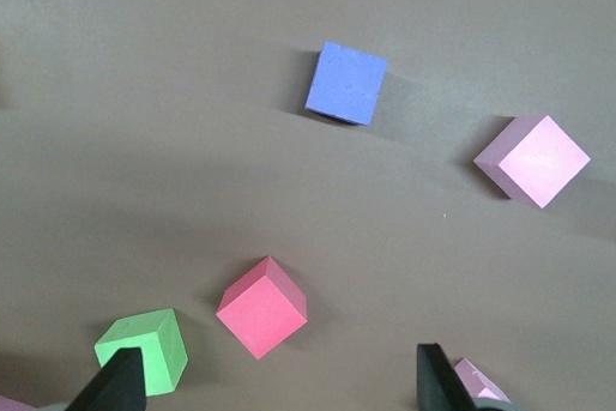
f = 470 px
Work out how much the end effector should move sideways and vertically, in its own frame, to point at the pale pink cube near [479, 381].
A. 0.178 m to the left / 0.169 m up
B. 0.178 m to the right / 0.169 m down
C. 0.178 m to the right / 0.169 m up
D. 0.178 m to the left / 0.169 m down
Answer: B.
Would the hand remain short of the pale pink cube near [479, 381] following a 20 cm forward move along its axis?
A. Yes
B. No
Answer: A.
